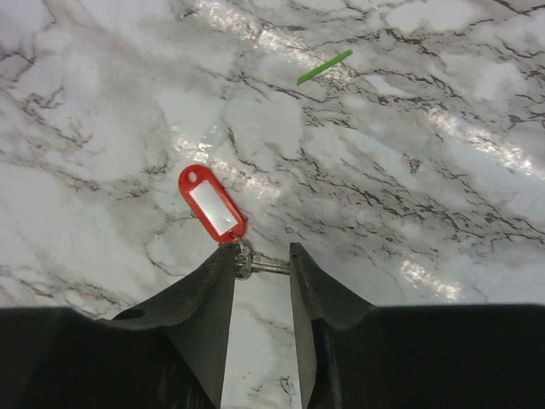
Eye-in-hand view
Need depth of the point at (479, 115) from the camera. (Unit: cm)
14.3 cm
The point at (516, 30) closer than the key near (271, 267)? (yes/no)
yes
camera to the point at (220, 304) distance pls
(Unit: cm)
10.4 cm
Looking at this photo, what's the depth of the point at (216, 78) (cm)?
16.9 cm
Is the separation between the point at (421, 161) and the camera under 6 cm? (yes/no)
no
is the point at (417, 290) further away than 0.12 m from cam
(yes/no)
yes
